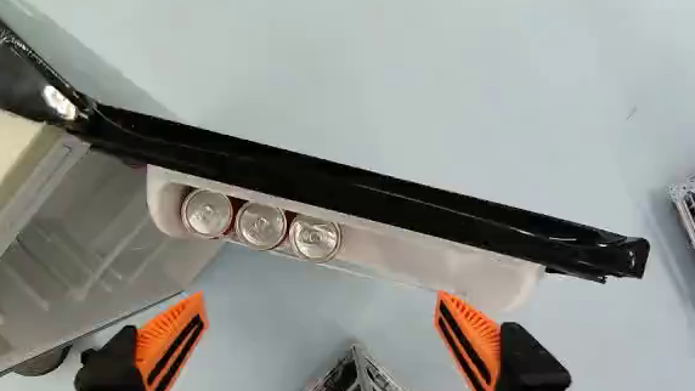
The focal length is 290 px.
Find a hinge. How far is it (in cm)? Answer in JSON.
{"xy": [27, 86], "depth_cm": 21.7}
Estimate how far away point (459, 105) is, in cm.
100.8
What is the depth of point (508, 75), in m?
1.005
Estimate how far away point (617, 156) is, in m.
1.003
